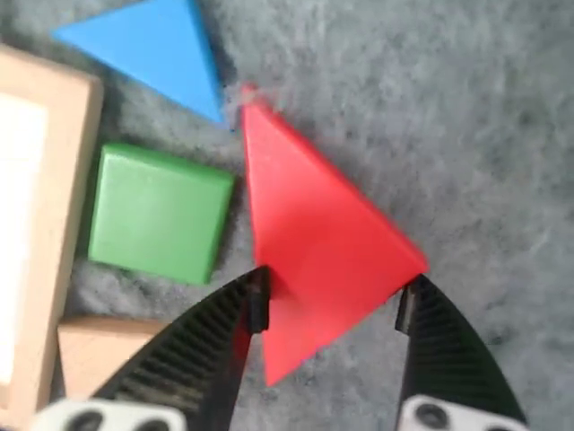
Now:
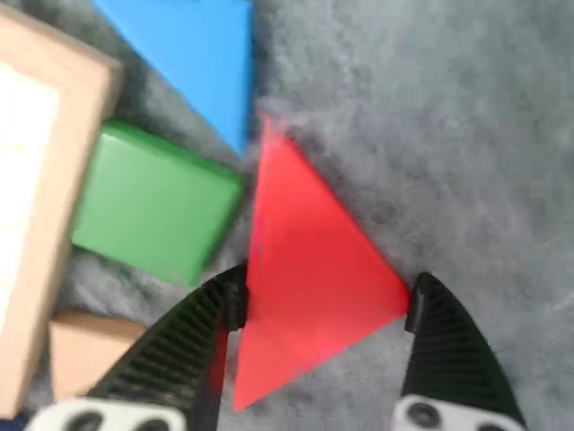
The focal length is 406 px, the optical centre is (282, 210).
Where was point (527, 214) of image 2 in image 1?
[495, 160]
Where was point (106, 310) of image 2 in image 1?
[108, 309]
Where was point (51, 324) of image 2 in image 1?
[60, 328]
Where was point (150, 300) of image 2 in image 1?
[149, 295]
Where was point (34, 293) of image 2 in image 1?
[40, 294]
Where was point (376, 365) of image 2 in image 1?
[378, 336]
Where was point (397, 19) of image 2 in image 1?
out of view
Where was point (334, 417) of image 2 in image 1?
[346, 398]
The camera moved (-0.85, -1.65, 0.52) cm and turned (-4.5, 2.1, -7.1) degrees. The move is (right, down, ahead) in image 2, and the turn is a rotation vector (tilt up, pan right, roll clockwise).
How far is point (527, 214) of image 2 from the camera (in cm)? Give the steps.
Same point in image 1: (495, 160)
Lens distortion: small
Corrected for the turn = (495, 160) rotated by (4.5, -2.1, 7.1) degrees = (485, 154)
Shift in y = 154 − 214 = -60 px
Pixels from centre = 154 − 210 = -56 px
Depth = (focal length × move down − pixels from centre × move ahead) ÷ shift = (406 × (-1.65) − (-56) × 0.52) ÷ (-60) = (-669.9 − (-29.12)) ÷ (-60) = -640.78 ÷ (-60) = 10.7 cm
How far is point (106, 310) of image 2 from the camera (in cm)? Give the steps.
Same point in image 1: (108, 309)
Lens distortion: small
Corrected for the turn = (108, 309) rotated by (4.5, -2.1, 7.1) degrees = (84, 254)
Shift in y = 254 − 310 = -56 px
Pixels from centre = 254 − 210 = 44 px
Depth = (focal length × move down − pixels from centre × move ahead) ÷ shift = (406 × (-1.65) − 44 × 0.52) ÷ (-56) = (-669.9 − 22.88) ÷ (-56) = -692.78 ÷ (-56) = 12.4 cm
